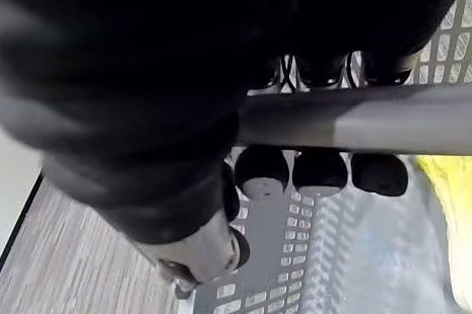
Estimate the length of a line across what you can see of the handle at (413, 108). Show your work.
True span ≈ 1.7 cm
Edge pixels: (413, 153), (414, 85)
Span in pixels = √((414 − 413)² + (153 − 85)²) = 68 px
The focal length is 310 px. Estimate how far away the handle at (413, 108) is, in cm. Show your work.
Depth = focal length × true span ÷ span in pixels = 310 × 1.7 ÷ 68 = 7.8 cm
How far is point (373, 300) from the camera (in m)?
0.32
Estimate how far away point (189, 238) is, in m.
0.08
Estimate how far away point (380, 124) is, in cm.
8.0
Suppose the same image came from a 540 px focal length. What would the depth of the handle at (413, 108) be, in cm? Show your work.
Depth = focal length × true span ÷ span in pixels = 540 × 1.7 ÷ 68 = 13.5 cm
